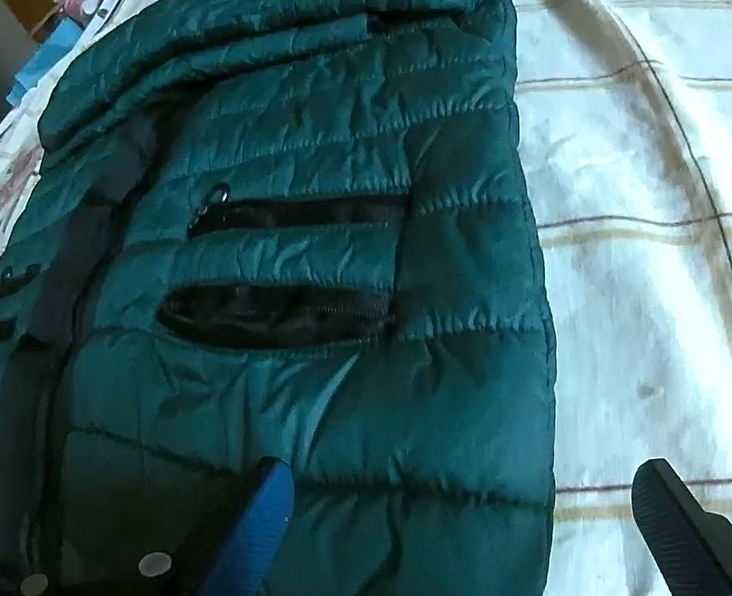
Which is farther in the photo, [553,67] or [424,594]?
[553,67]

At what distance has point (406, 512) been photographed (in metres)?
0.114

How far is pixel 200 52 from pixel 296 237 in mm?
199

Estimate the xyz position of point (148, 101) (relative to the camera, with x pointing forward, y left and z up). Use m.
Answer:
(0.307, 0.166, 0.145)

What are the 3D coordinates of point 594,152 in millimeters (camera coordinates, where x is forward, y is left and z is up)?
(177, -93, 63)

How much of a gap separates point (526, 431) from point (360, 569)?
0.188 feet

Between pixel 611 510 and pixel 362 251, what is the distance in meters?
0.117

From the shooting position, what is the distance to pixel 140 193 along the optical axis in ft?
0.836

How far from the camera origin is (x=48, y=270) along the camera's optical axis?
0.252 metres

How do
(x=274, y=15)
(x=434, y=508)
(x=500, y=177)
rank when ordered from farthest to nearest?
(x=274, y=15)
(x=500, y=177)
(x=434, y=508)

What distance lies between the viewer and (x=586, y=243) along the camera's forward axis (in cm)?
15.8

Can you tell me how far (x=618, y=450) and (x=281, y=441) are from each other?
10.3 centimetres

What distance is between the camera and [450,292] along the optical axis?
13.9 cm

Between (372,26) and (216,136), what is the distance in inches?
4.31

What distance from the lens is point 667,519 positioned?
7.6 cm

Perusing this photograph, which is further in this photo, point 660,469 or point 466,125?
point 466,125

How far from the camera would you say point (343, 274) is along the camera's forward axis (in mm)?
164

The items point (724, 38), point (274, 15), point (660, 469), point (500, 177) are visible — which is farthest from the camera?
point (274, 15)

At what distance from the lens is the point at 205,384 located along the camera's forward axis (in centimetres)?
16.3

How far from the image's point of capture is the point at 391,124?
19.3cm

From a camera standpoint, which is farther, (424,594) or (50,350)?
(50,350)

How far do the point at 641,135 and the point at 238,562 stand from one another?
208 mm

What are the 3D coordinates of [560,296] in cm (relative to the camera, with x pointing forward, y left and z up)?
(15.4, -6.6, 0.1)
